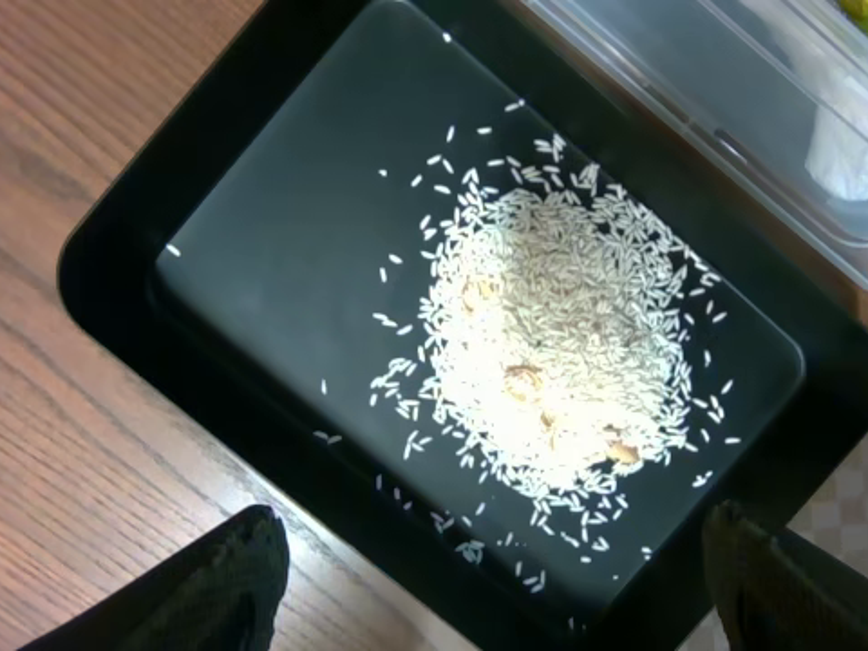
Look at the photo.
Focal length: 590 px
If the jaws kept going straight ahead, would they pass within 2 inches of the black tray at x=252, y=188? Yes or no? no
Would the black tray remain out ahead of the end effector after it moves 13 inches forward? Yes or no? no
